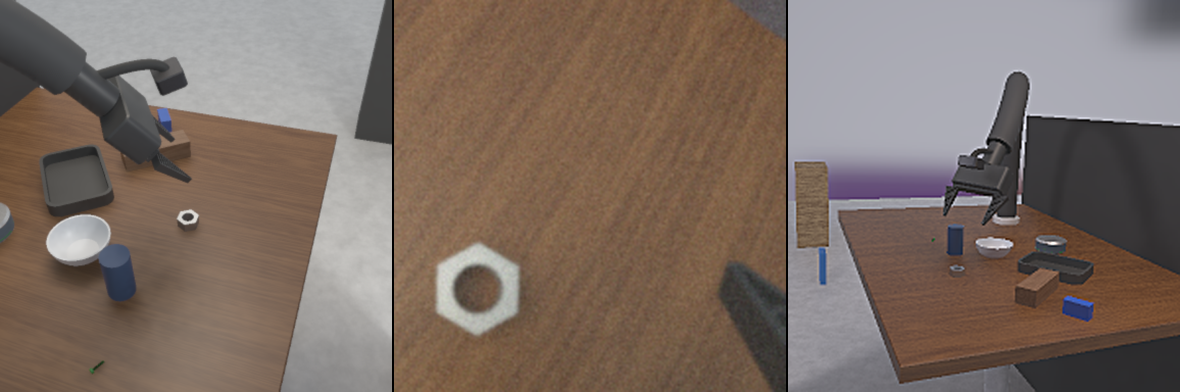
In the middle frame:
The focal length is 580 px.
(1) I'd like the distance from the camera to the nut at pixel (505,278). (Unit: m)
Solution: about 0.229 metres
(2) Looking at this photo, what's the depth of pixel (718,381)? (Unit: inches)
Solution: about 10.4 inches
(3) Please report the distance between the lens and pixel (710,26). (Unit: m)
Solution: about 0.300 metres
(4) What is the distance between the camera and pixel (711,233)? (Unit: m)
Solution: about 0.276 metres
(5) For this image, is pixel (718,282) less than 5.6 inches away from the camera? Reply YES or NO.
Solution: NO
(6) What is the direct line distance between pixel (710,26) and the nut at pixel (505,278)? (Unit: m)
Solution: about 0.173 metres
